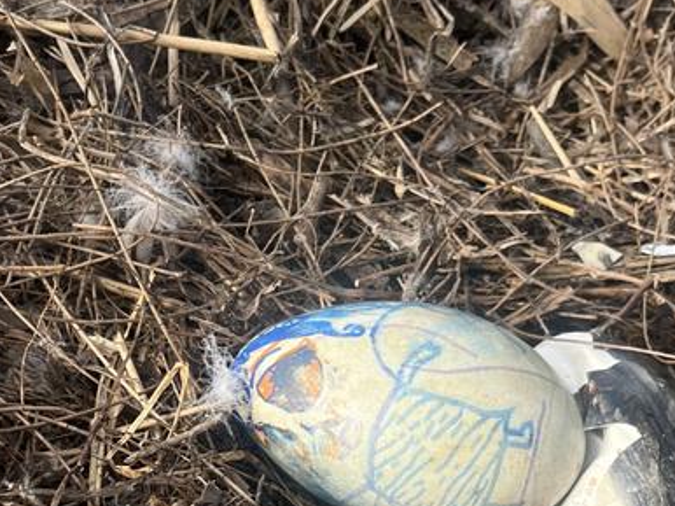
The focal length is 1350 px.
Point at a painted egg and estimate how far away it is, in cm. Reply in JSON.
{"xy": [411, 415], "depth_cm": 39.3}
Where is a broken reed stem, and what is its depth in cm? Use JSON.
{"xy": [70, 25], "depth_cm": 44.8}
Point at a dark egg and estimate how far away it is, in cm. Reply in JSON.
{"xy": [635, 489], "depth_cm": 41.3}
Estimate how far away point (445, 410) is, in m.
0.39
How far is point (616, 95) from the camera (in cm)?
52.1
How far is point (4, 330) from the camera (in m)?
0.41
